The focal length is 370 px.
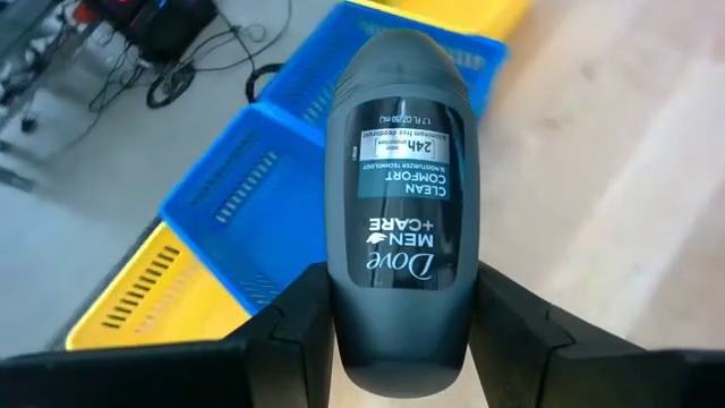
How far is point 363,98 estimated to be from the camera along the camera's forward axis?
0.320ft

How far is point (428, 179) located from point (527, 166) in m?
0.19

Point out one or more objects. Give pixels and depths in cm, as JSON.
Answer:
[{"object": "dark grey mini bottle", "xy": [397, 198], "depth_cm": 8.7}]

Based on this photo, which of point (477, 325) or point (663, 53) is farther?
point (663, 53)

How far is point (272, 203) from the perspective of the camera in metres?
0.31

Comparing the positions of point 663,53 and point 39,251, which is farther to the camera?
point 39,251

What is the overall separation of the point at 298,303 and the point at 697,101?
0.28 meters

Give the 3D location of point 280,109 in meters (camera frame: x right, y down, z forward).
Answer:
(-0.063, -0.072, 0.270)

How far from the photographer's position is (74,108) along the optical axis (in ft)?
7.53

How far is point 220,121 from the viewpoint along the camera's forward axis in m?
1.73

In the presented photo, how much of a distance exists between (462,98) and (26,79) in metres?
2.90

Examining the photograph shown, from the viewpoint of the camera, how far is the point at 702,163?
214mm

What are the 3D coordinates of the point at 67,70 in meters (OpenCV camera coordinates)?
(-2.073, -0.950, 2.523)

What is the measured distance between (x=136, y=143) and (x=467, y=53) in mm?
2103

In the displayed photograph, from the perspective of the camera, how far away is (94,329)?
0.865 ft

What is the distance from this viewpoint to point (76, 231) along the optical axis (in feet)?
5.88

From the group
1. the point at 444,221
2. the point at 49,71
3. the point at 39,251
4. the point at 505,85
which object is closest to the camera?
the point at 444,221

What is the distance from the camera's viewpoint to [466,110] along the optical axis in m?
0.10
